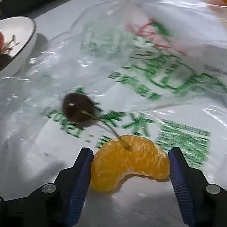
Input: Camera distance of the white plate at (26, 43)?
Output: 18.5cm
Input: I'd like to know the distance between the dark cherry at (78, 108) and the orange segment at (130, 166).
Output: 6.0cm
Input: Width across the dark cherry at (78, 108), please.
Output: 2.9cm
